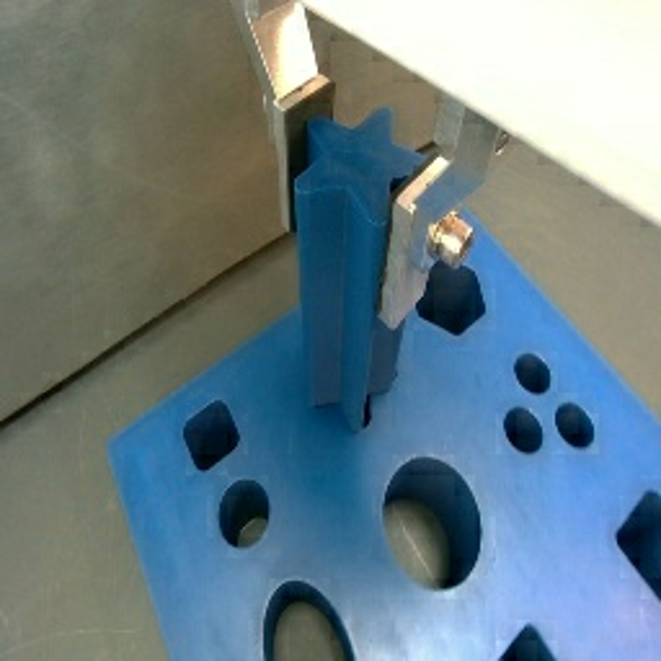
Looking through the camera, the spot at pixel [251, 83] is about 0.287 m away.
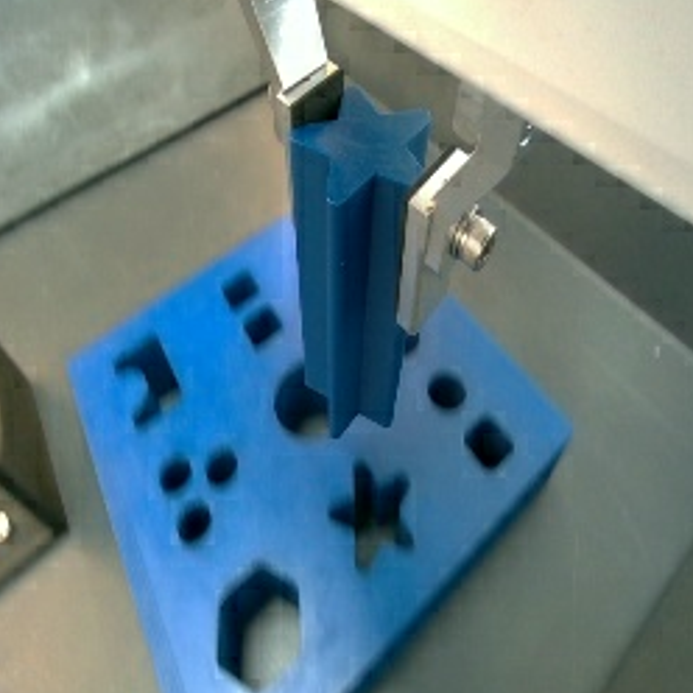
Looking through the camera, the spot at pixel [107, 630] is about 0.263 m away.
